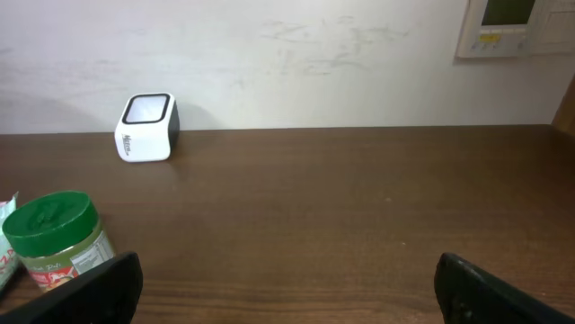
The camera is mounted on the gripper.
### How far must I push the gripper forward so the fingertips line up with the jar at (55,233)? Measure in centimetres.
12

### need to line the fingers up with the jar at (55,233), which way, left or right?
left

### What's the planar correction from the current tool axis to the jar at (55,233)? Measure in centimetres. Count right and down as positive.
-19, 8

